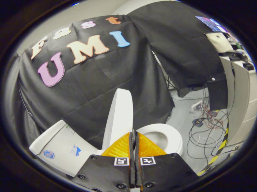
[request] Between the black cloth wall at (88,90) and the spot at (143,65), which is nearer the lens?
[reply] From the camera's viewpoint, the closer of the spot at (143,65) and the black cloth wall at (88,90) is the black cloth wall at (88,90).
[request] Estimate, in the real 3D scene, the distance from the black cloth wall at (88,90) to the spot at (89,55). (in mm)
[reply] The real-world distance between the black cloth wall at (88,90) and the spot at (89,55) is approximately 333 millimetres.
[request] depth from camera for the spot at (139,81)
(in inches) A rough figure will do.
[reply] The spot at (139,81) lies at roughly 33 inches from the camera.
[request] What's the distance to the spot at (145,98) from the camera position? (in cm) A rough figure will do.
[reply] The spot at (145,98) lies at roughly 88 centimetres from the camera.
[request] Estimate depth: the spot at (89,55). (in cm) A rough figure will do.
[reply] The spot at (89,55) has a depth from the camera of 60 centimetres.
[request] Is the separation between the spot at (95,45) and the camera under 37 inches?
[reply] yes
